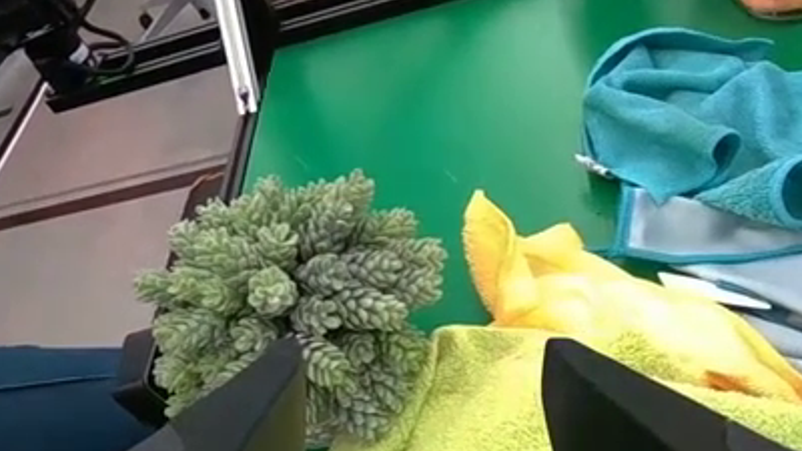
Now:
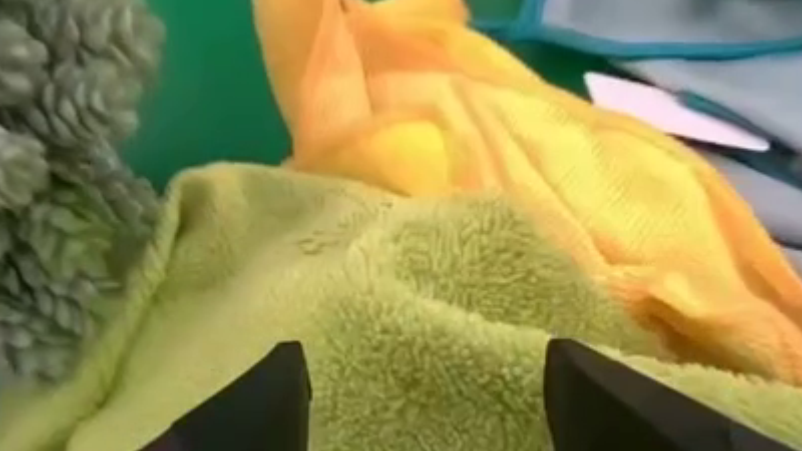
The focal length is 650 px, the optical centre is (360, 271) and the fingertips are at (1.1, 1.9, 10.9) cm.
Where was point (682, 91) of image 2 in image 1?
[717, 280]
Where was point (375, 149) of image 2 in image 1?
[547, 313]
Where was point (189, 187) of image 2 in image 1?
[442, 335]
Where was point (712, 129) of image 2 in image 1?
[737, 298]
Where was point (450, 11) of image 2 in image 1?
[571, 241]
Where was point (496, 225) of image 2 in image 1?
[624, 336]
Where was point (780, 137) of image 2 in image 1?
[776, 301]
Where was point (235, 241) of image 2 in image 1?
[469, 364]
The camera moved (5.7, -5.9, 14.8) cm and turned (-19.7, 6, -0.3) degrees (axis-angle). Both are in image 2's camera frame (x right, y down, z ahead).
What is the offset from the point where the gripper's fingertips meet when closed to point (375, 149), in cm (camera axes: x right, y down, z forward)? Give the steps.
Same point in image 1: (547, 313)
Lens distortion: small
Corrected for the turn = (547, 313) rotated by (19.7, -6, 0.3) degrees = (480, 87)
Parallax in x = 480 - 375 = 105 px
Pixels from centre = 480 - 360 = 120 px
Depth = (focal length · move right - pixels from centre · move ahead) / parallax = (650 · 5.7 - 120 · 14.8) / 105 = (3705 - 1776) / 105 = 1929 / 105 = 18.4 cm
Right of the camera = (x - centre x) · depth / focal length = (375 - 360) · 18.4 / 650 = 0.4 cm
Down from the camera = (y - centre y) · depth / focal length = (149 - 271) · 18.4 / 650 = -3.5 cm
Offset = (right, down, depth) - fingertips = (0.4, -3.5, 18.4) - (1.1, 1.9, 10.9) = (-0.7, -5.4, 7.5) cm
Is that point where the fingertips would close? no
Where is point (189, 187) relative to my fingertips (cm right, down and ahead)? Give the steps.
Same point in image 1: (442, 335)
Lens distortion: small
Corrected for the turn = (442, 335) rotated by (19.7, -6, 0.3) degrees = (374, 108)
Parallax in x = 374 - 189 = 185 px
Pixels from centre = 374 - 360 = 14 px
Depth = (focal length · move right - pixels from centre · move ahead) / parallax = (650 · 5.7 - 14 · 14.8) / 185 = (3705 - 207.2) / 185 = 3497.8 / 185 = 18.9 cm
Right of the camera = (x - centre x) · depth / focal length = (189 - 360) · 18.9 / 650 = -5.0 cm
Down from the camera = (y - centre y) · depth / focal length = (187 - 271) · 18.9 / 650 = -2.4 cm
Offset = (right, down, depth) - fingertips = (-5.0, -2.4, 18.9) - (1.1, 1.9, 10.9) = (-6.1, -4.3, 8.0) cm
Is that point where the fingertips would close? no
